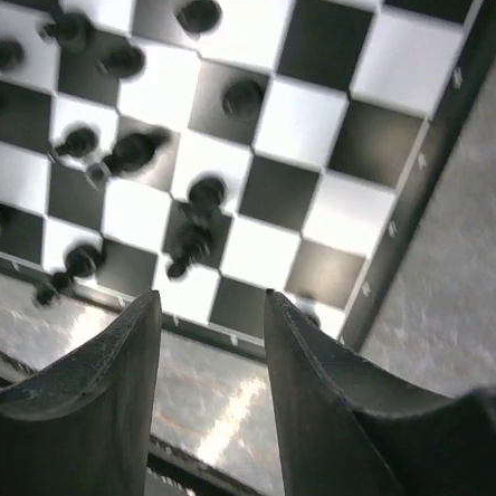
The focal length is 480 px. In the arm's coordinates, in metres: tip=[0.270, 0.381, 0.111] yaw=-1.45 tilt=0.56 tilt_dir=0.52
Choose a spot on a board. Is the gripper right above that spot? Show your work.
Board: pixel (366, 51)
Going straight down, the gripper lands at: (254, 220)
Gap right in the image ~ 0.043 m
Gap up in the image ~ 0.072 m
Image right, in the arm's axes = (cos(yaw), sin(yaw)) = (cos(-1.45), sin(-1.45)) = (0.121, -0.993)
Image up, in the arm's axes = (-sin(yaw), cos(yaw)) = (0.993, 0.121)
Move = gap right * image right + gap up * image up = 0.043 * (0.121, -0.993) + 0.072 * (0.993, 0.121) = (0.077, -0.034) m
New position = tip + move = (0.270, 0.381) + (0.077, -0.034) = (0.347, 0.347) m
Distance to move = sqrt(0.077**2 + (-0.034)**2) = 0.084 m
Lined up (within 0.02 m)? 0.084 >= 0.02, so no
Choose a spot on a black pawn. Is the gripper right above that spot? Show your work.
Black pawn: pixel (198, 16)
Going straight down, the gripper lands at: (254, 220)
Gap right in the image ~ -0.022 m
Gap up in the image ~ 0.085 m
Image right, in the arm's axes = (cos(yaw), sin(yaw)) = (cos(-1.45), sin(-1.45)) = (0.121, -0.993)
Image up, in the arm's axes = (-sin(yaw), cos(yaw)) = (0.993, 0.121)
Move = gap right * image right + gap up * image up = -0.022 * (0.121, -0.993) + 0.085 * (0.993, 0.121) = (0.082, 0.032) m
New position = tip + move = (0.270, 0.381) + (0.082, 0.032) = (0.352, 0.413) m
Distance to move = sqrt(0.082**2 + 0.032**2) = 0.088 m
Lined up (within 0.02 m)? 0.088 >= 0.02, so no
